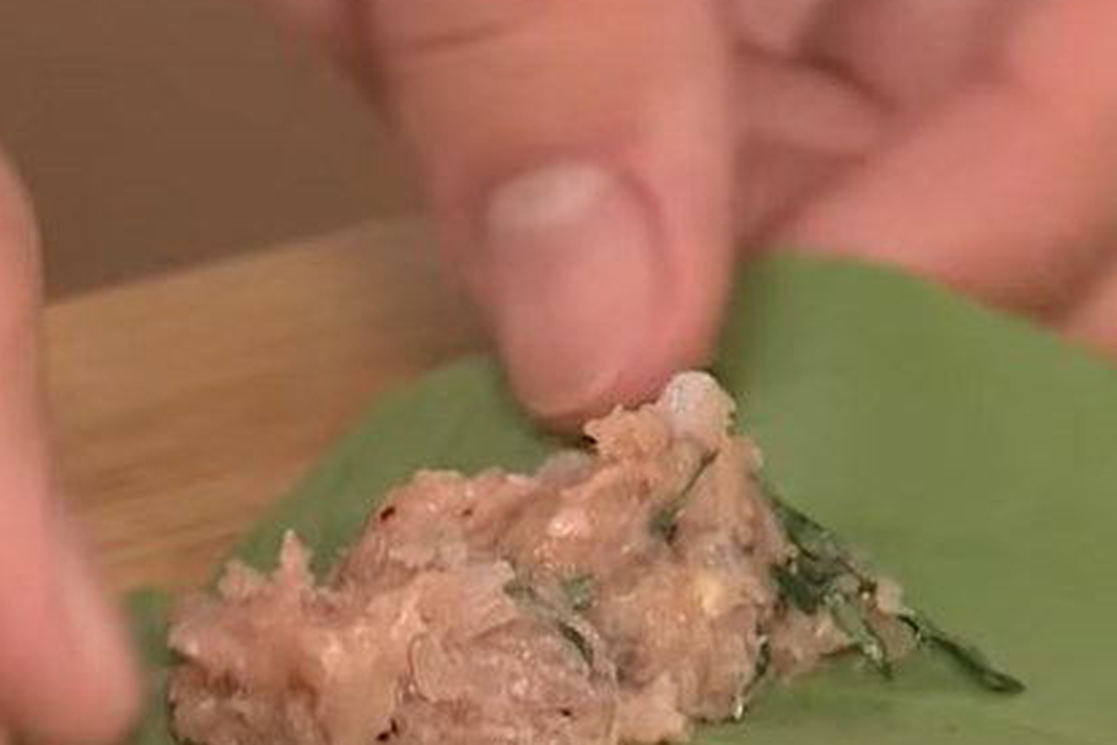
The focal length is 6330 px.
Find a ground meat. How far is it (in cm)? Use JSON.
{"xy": [508, 622], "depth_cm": 37.1}
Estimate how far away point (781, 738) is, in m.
0.371
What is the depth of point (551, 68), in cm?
40.8
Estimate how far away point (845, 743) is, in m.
0.369
